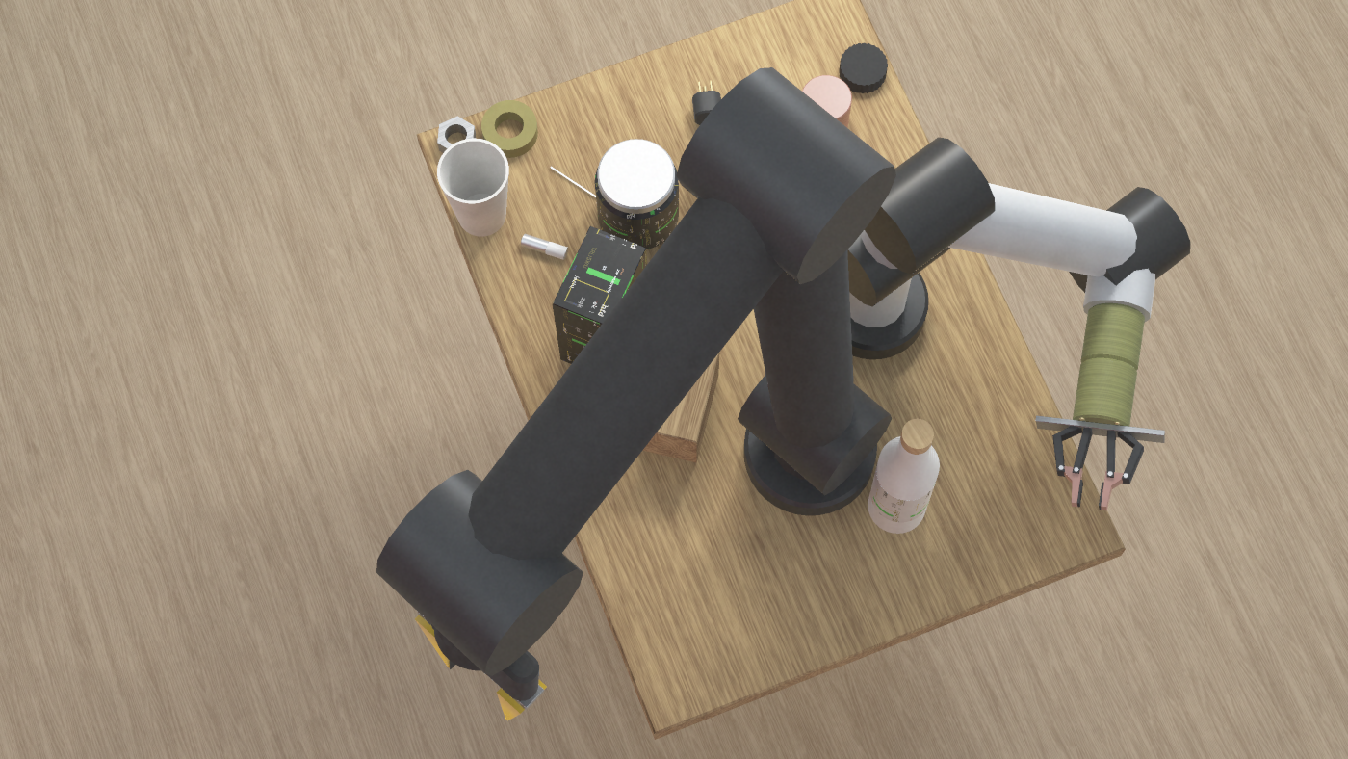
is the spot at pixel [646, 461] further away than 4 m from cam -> no
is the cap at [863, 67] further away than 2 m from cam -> yes
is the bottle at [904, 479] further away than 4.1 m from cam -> no
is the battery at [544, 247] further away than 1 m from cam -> yes
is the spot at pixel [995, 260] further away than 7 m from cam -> no
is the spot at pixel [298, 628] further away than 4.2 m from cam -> no
